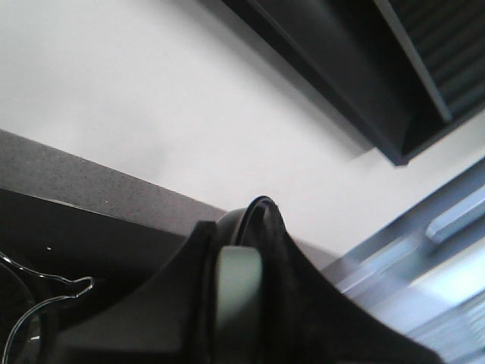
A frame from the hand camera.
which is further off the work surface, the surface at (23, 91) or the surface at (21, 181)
It's the surface at (23, 91).
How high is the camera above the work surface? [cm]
The camera is at 34.1 cm.
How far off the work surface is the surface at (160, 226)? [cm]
It's 0.0 cm up.
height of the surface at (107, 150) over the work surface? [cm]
It's 3.4 cm up.
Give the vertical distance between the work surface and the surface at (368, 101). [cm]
Its height is 35.6 cm.
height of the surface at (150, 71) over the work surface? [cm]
Its height is 18.1 cm.
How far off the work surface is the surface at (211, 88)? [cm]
Its height is 20.9 cm.
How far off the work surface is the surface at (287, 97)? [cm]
It's 26.9 cm up.
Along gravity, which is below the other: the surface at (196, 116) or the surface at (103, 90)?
The surface at (103, 90) is lower.
